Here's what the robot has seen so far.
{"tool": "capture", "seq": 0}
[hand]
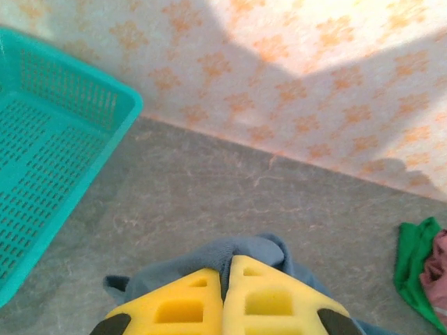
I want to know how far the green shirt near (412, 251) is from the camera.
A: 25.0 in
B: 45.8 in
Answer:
A
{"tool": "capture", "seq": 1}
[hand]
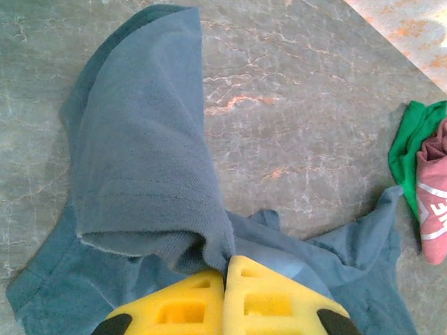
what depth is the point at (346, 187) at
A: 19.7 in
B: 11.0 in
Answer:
A
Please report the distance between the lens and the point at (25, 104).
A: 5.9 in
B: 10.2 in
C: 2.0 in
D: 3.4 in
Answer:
B
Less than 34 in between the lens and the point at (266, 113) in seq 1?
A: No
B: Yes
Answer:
B
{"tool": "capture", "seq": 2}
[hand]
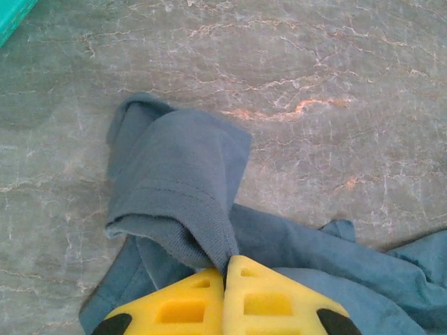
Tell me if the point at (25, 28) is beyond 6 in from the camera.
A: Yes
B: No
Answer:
A
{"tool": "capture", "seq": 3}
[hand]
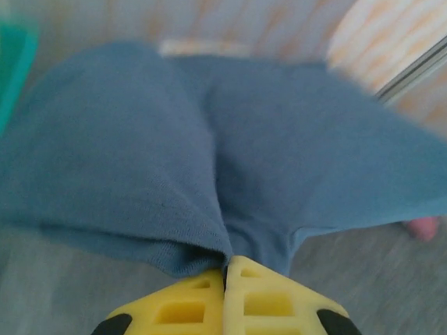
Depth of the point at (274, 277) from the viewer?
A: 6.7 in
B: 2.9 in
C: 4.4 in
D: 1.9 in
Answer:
B
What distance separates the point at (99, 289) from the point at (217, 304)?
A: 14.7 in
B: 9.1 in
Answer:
A
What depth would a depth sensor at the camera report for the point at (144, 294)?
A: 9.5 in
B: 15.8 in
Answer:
B
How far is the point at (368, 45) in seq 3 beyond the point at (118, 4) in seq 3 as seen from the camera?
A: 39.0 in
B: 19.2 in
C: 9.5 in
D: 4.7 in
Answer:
C
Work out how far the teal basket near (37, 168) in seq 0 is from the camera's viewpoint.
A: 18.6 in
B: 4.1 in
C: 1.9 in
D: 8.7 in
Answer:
A
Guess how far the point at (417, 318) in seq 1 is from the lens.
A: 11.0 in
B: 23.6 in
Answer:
B
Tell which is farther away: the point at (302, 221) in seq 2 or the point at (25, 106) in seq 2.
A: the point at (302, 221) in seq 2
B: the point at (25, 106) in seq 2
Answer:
A
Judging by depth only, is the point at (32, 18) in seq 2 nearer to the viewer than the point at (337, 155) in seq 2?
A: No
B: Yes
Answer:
B
